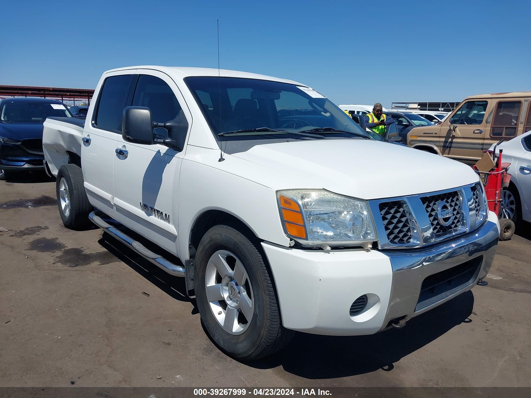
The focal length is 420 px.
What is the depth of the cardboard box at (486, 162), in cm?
529.7
